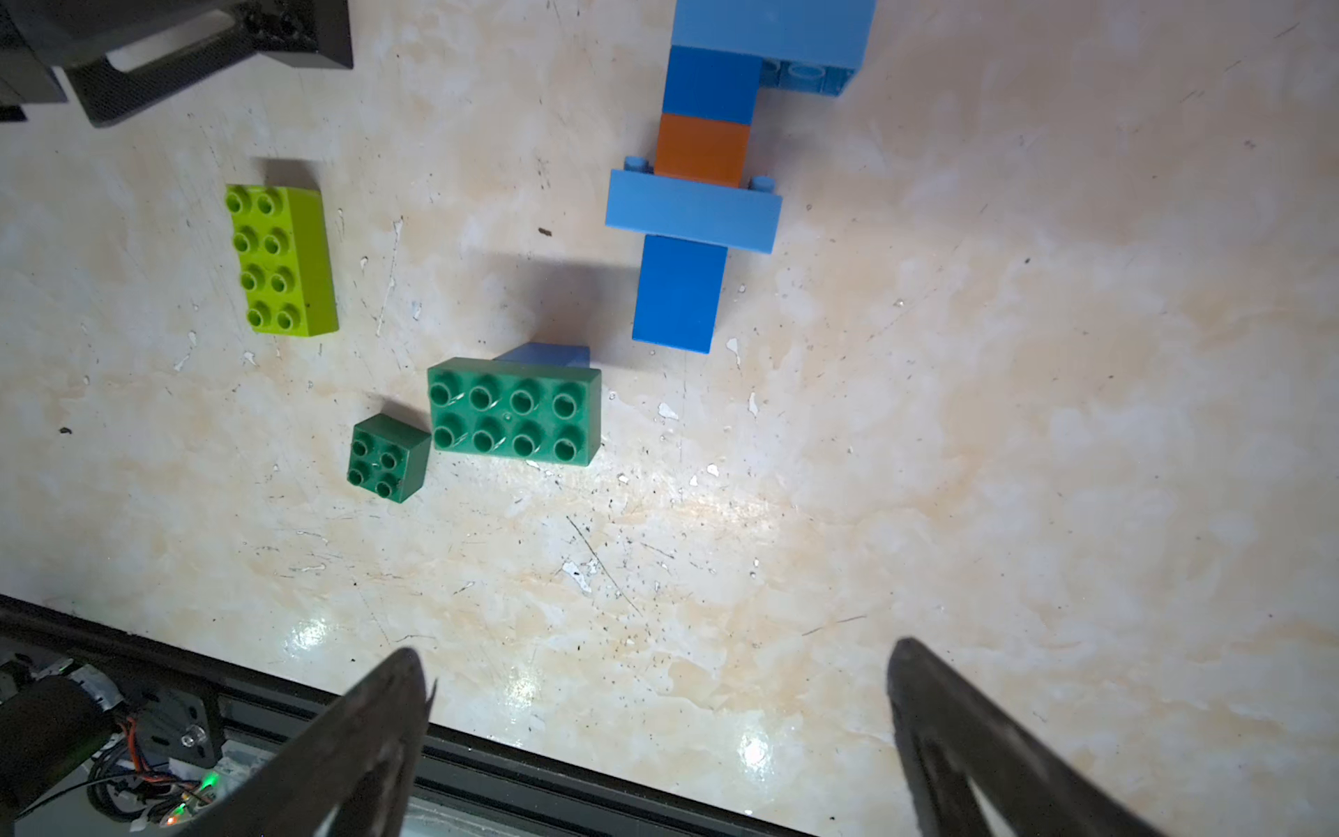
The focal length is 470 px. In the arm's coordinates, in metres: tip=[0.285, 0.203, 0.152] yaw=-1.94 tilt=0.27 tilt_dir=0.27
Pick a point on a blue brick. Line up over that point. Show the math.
Blue brick: at (681, 266)
Where the gripper would land: (704, 440)
Error right in the picture ≈ -0.009 m
Error up in the picture ≈ 0.076 m
Picture right, in the arm's axes = (cos(yaw), sin(yaw)) = (cos(-1.94), sin(-1.94)) = (-0.361, -0.933)
Picture up, in the arm's axes = (-sin(yaw), cos(yaw)) = (0.933, -0.361)
Move = error right * picture right + error up * picture up = -0.009 * (-0.361, -0.933) + 0.076 * (0.933, -0.361) = (0.074, -0.019) m
New position = tip + move = (0.285, 0.203) + (0.074, -0.019) = (0.359, 0.184) m
Distance to move = sqrt(0.074^2 + (-0.019)^2) = 0.076 m
Lined up before the move (within 0.02 m)? 0.076 >= 0.02, so no
